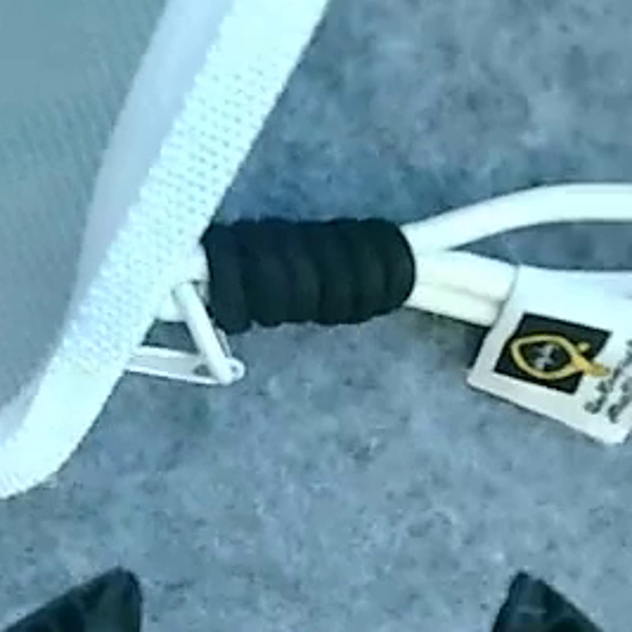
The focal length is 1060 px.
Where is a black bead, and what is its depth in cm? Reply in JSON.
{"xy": [306, 271], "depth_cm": 17.1}
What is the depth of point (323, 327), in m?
0.18
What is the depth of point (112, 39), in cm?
16.9
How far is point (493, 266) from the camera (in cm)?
17.9
